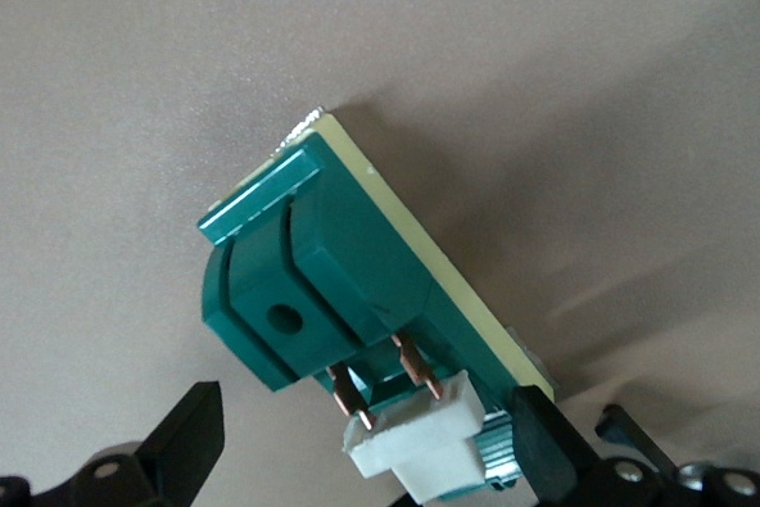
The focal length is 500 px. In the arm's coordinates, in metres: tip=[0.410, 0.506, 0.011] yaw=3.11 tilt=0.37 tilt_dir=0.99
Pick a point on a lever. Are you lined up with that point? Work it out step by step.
Lever: at (425, 443)
Where the gripper would land: (378, 362)
Gap right in the image ≈ 0.023 m
Gap up in the image ≈ 0.014 m (measured parallel to the ground, though from here the point appears below the landing spot)
Image right, in the arm's axes = (cos(yaw), sin(yaw)) = (cos(3.11), sin(3.11)) = (-1.000, 0.032)
Image up, in the arm's axes = (-sin(yaw), cos(yaw)) = (-0.032, -1.000)
Move = gap right * image right + gap up * image up = 0.023 * (-1.000, 0.032) + 0.014 * (-0.032, -1.000) = (-0.023, -0.013) m
Goal = tip + move = (0.410, 0.506) + (-0.023, -0.013) = (0.387, 0.493) m
Length of the move = sqrt((-0.023)^2 + (-0.013)^2) = 0.026 m
Lined up (within 0.02 m)? 0.026 >= 0.02, so no
